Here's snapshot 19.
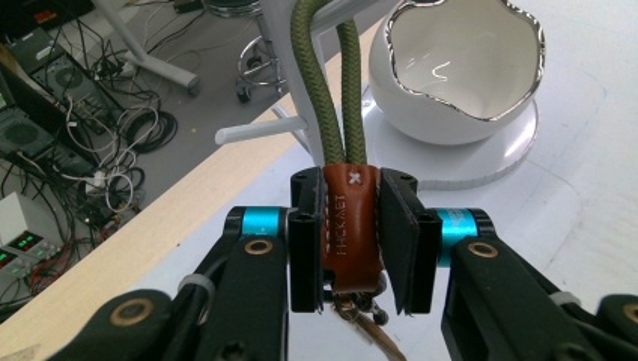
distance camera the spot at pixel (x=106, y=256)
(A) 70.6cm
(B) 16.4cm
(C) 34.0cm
C
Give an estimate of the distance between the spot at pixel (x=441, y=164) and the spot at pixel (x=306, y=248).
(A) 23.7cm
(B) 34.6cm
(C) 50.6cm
A
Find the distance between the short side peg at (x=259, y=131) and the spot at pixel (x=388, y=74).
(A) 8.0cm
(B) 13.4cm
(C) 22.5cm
B
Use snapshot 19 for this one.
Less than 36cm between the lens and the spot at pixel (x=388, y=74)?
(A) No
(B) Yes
B
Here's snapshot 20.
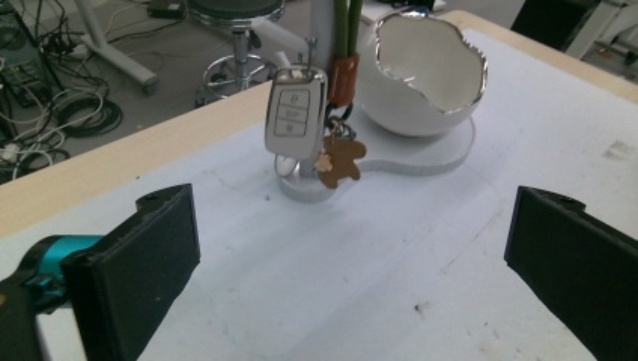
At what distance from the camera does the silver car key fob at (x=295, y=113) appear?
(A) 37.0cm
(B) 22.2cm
B
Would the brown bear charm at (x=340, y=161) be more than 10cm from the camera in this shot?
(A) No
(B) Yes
B
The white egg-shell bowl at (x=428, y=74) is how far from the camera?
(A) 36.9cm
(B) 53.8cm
A
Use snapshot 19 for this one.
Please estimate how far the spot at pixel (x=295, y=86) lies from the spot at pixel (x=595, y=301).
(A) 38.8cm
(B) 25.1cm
B
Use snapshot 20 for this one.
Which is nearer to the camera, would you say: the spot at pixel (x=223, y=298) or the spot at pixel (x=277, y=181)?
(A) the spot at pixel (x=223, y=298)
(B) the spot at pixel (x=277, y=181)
A
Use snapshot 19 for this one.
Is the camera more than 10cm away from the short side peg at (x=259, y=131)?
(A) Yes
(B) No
A
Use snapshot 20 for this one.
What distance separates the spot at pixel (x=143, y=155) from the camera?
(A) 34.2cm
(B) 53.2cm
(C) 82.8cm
A
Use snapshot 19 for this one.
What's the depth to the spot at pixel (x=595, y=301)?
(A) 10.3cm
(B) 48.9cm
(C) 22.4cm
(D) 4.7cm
C
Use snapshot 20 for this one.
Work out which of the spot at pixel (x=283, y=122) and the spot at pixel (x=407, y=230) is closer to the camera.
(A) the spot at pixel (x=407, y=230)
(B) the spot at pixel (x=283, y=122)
B
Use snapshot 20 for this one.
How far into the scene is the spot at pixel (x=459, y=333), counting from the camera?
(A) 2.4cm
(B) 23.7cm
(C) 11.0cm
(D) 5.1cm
B
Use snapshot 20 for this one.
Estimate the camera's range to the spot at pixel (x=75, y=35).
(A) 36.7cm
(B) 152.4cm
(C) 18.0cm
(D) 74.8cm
B
